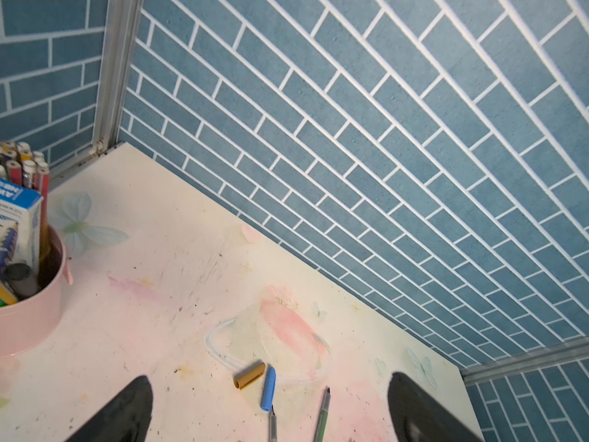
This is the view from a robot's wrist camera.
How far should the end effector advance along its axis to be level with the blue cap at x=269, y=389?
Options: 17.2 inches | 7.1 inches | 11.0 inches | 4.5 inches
7.1 inches
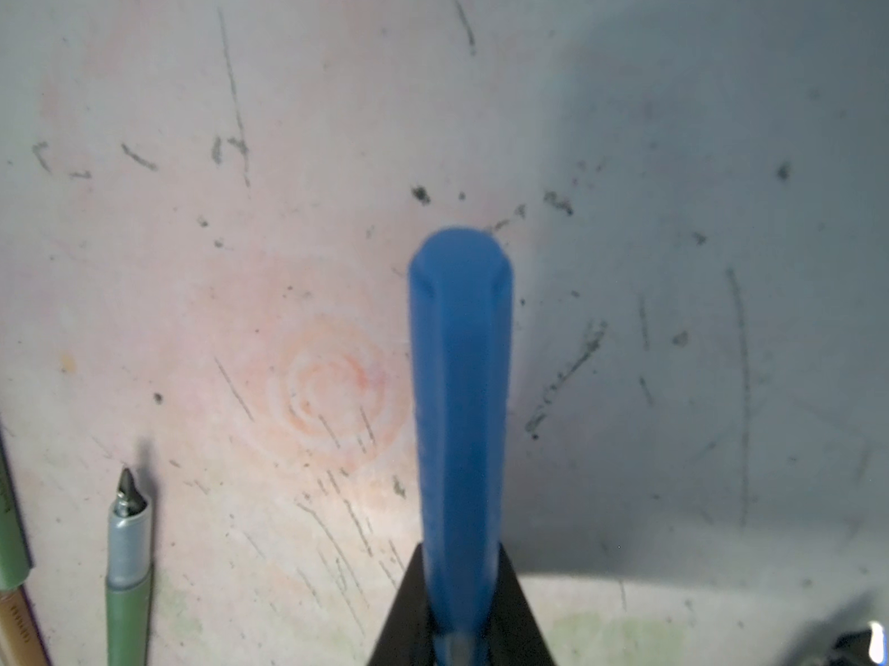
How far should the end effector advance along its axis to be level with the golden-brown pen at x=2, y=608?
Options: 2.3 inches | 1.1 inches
1.1 inches
